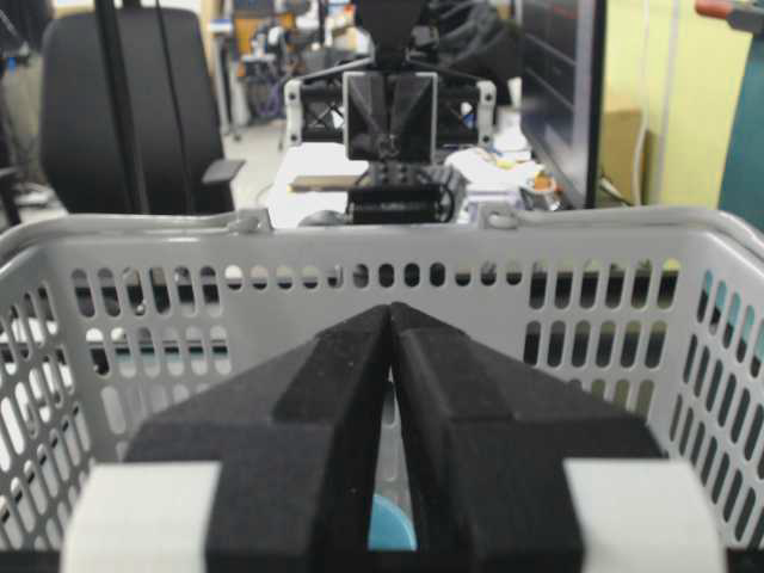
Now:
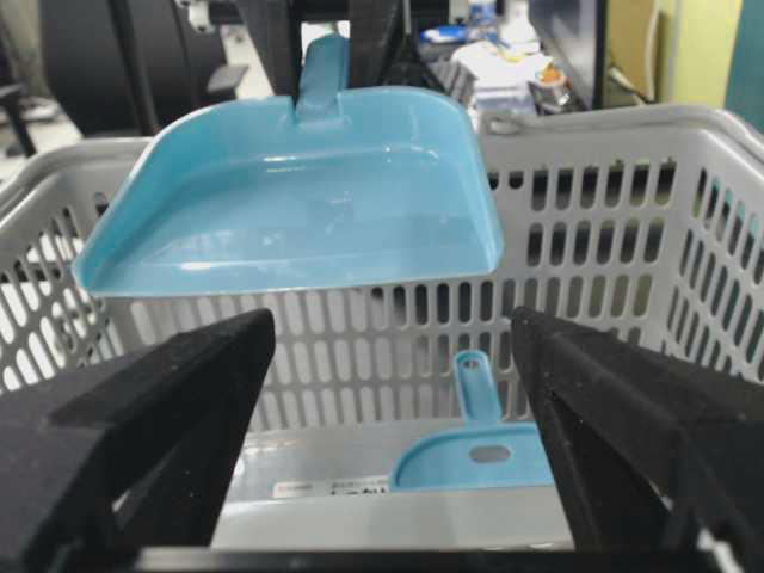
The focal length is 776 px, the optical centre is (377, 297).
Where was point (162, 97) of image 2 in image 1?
[157, 187]
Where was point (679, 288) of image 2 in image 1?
[683, 396]
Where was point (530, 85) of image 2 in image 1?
[521, 190]
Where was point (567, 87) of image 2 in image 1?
[558, 194]
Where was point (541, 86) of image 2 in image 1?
[532, 192]
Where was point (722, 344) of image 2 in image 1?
[731, 457]
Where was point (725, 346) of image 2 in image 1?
[734, 460]
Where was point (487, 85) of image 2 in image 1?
[479, 189]
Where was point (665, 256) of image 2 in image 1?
[667, 361]
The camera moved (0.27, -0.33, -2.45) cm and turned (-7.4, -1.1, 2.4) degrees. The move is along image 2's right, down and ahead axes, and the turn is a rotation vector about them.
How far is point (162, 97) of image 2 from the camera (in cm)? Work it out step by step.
Match in image 1: (157, 187)
Lens distortion: small
With the camera's turn undone = (157, 187) rotated by (7.4, 1.1, -2.4) degrees = (161, 93)
Parallax in y = 93 - 97 = -4 px, too small to triangulate
Depth by eye ≈ 186.6 cm
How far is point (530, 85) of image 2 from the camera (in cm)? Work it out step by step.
Match in image 1: (521, 190)
Lens distortion: small
With the camera's turn undone = (521, 190) rotated by (7.4, 1.1, -2.4) degrees = (534, 78)
Parallax in y = 78 - 85 = -7 px, too small to triangulate
Depth by eye ≈ 137.5 cm
